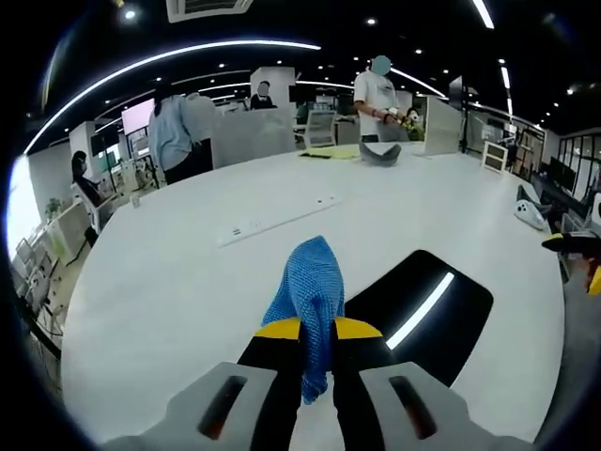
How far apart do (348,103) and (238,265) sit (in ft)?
20.090

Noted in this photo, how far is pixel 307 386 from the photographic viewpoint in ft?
0.273

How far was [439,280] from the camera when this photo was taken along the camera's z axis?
23.0 centimetres

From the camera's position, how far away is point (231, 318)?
0.680ft

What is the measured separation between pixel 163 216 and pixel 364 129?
156.4 centimetres

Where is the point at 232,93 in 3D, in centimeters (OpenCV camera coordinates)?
(-240.3, -412.0, 460.1)

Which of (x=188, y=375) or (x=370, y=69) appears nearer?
(x=188, y=375)

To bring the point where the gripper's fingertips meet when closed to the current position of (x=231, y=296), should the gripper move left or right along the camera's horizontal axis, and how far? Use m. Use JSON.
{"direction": "left", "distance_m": 0.103}

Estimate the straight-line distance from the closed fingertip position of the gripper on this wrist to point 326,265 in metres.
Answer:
0.031

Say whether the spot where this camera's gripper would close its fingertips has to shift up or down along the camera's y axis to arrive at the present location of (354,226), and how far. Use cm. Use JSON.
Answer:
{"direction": "up", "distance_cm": 5.6}

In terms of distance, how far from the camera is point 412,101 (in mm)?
4780

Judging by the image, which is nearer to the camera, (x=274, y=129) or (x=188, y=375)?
(x=188, y=375)

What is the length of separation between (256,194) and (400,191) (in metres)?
0.392

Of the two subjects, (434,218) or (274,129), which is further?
(274,129)

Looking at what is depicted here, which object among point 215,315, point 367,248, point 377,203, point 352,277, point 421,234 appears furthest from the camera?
point 377,203

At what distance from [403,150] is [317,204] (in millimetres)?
883

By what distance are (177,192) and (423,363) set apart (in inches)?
32.12

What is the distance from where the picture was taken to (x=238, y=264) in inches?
11.29

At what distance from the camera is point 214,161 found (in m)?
0.857

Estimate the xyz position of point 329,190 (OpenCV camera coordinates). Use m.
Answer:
(0.045, -0.103, 0.510)

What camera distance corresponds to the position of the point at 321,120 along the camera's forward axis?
7.797 ft

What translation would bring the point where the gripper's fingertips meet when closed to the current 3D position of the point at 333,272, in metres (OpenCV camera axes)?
(0.017, -0.021, 0.008)

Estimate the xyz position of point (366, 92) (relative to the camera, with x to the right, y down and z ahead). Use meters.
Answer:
(0.451, -1.130, 1.304)

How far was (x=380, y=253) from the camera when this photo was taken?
0.296m

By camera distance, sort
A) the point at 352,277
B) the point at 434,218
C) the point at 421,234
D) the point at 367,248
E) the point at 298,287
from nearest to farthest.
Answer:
the point at 298,287
the point at 352,277
the point at 367,248
the point at 421,234
the point at 434,218

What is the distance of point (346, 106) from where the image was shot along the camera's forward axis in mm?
4981

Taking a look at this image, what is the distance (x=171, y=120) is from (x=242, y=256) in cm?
176.2
